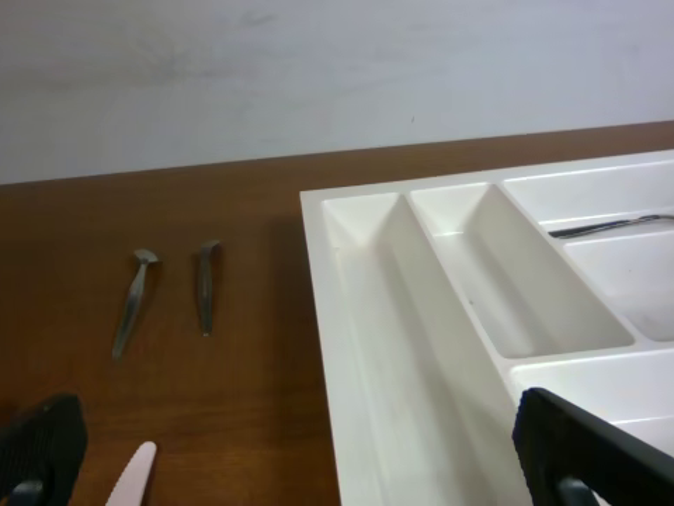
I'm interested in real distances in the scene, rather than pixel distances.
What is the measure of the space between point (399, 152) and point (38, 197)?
1.528 ft

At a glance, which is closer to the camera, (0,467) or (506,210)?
(0,467)

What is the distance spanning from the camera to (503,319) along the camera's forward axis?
0.349 m

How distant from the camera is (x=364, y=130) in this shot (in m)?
0.603

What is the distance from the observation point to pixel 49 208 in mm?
524

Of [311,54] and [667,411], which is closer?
[667,411]

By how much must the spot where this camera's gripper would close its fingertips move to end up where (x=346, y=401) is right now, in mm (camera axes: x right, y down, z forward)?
(12, 41, 137)

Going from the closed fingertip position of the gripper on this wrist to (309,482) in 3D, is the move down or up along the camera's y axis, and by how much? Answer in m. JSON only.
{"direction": "down", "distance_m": 0.092}

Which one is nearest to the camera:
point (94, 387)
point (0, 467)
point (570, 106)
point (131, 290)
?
point (0, 467)

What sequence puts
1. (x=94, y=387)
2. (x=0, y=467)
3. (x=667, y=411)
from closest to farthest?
(x=0, y=467), (x=667, y=411), (x=94, y=387)

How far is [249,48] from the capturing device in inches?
21.13

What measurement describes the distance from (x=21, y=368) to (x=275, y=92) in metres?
0.410

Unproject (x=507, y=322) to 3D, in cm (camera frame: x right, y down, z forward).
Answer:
(12.5, 5.1, 34.6)

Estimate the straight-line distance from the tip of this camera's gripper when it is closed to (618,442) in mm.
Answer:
56

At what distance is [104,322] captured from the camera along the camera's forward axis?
0.356 metres

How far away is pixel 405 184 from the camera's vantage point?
0.418 meters

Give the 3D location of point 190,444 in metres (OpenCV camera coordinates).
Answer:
(-0.088, 0.115, 0.267)

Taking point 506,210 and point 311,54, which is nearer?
point 506,210

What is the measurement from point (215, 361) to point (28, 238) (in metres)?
0.304

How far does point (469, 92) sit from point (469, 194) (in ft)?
0.768

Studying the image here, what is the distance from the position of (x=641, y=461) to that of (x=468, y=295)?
1.025 feet

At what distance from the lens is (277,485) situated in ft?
0.808

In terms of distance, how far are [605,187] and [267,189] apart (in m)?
0.341

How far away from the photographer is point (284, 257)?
41.8 cm

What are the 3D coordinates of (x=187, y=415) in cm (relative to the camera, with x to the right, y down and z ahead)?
(-9.6, 10.3, 28.3)

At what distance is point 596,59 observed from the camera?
1.920ft

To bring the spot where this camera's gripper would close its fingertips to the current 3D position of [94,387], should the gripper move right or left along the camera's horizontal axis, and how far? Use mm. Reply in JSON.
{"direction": "left", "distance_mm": 160}
